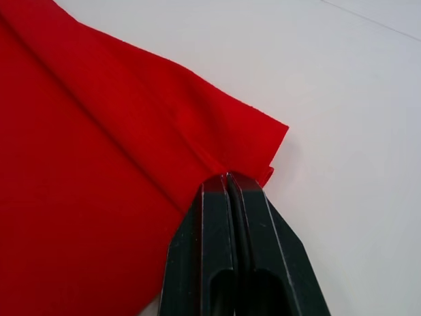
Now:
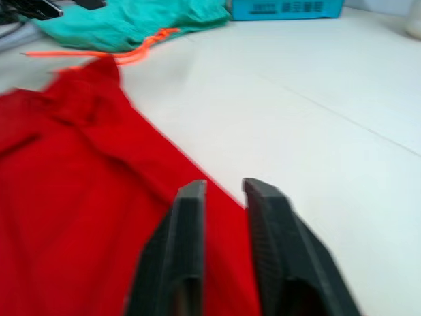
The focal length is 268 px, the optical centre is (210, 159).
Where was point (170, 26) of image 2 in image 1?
out of view
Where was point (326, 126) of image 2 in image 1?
out of view
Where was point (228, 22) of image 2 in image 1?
out of view
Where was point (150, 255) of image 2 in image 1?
on the gripper
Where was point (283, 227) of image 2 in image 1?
on the gripper
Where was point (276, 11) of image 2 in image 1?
out of view
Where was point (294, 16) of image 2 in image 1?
out of view
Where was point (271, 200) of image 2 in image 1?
on the gripper
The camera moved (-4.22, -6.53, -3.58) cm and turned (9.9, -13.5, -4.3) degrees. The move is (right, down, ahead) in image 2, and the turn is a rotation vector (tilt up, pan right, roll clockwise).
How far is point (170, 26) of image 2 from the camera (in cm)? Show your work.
Same point in image 1: out of view, so can't triangulate
Depth by eye: about 52.7 cm
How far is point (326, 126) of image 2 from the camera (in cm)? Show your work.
Same point in image 1: out of view, so can't triangulate
Depth by eye: about 26.9 cm
